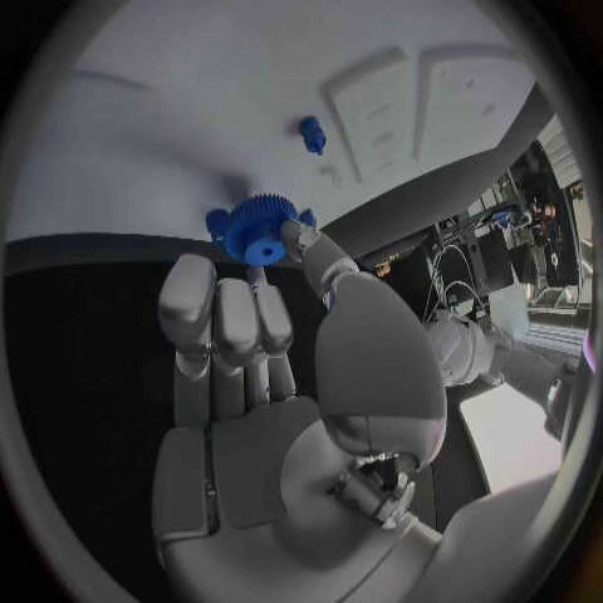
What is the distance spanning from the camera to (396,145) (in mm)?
111

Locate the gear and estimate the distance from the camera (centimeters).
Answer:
(260,230), 11.3 centimeters

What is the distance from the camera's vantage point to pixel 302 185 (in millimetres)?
146

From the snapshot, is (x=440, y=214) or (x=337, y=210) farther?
(x=440, y=214)

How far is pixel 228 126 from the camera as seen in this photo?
7.1 cm

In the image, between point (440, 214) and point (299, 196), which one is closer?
point (299, 196)

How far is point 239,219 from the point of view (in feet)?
0.355

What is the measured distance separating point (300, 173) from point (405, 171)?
132 millimetres

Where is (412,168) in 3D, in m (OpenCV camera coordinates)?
(0.138, -0.125, 0.150)

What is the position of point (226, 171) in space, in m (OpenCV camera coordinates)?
(-0.050, -0.073, 0.101)

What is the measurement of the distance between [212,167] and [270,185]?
53 mm

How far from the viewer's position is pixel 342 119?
0.082m

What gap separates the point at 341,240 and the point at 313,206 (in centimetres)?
19.3

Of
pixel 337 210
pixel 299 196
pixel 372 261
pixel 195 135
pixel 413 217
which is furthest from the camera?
pixel 372 261

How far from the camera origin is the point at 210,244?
0.187m

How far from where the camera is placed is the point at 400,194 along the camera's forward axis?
8.58 inches

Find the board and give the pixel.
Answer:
(189, 114)

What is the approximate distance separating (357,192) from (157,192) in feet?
0.666

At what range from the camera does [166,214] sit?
10.7cm
